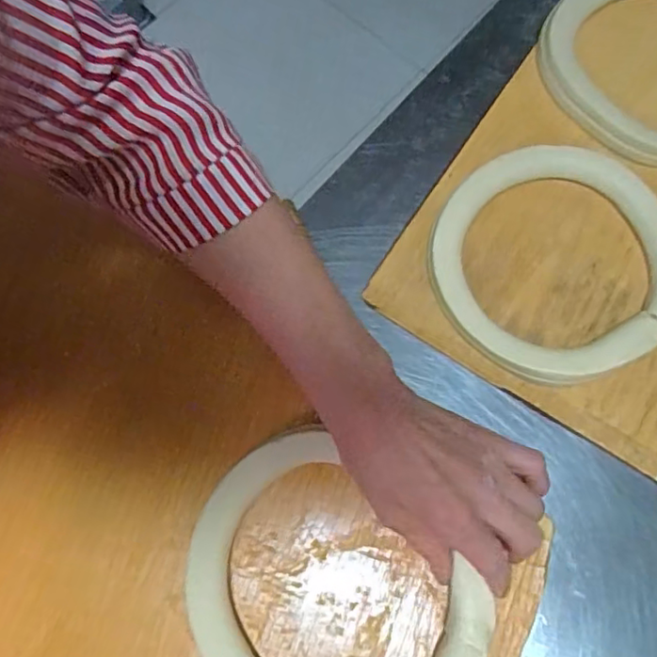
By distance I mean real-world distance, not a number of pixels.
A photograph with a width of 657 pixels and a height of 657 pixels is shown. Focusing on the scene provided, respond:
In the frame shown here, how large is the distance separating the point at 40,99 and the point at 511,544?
1.050 feet

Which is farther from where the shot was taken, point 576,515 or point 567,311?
point 567,311

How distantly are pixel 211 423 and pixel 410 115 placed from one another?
0.943ft

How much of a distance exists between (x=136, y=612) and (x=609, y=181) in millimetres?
434

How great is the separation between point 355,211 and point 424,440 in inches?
7.77

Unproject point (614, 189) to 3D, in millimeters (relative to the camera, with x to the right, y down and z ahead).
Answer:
(208, -102, 437)

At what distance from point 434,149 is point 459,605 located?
0.323 meters

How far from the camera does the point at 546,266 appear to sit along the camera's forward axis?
44.2cm

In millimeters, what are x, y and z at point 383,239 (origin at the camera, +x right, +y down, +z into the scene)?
(41, -67, 449)

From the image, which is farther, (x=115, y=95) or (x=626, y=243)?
(x=626, y=243)

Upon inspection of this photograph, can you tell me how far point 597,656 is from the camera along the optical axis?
1.227 feet

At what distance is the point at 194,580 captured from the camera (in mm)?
369

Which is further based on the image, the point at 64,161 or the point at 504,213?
the point at 504,213

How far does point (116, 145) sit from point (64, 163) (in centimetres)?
2.6

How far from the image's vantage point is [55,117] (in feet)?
0.884

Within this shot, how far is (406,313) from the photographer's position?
43.2 cm

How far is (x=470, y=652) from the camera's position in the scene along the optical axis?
0.349 m

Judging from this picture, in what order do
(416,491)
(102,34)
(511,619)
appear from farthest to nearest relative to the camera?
(511,619) > (416,491) > (102,34)

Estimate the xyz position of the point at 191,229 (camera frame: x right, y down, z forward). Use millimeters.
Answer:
(-70, -51, 311)

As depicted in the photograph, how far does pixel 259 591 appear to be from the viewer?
384 millimetres

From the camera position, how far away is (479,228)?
44.4cm

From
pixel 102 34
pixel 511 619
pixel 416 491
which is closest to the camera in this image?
pixel 102 34

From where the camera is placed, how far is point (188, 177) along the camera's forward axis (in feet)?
0.979
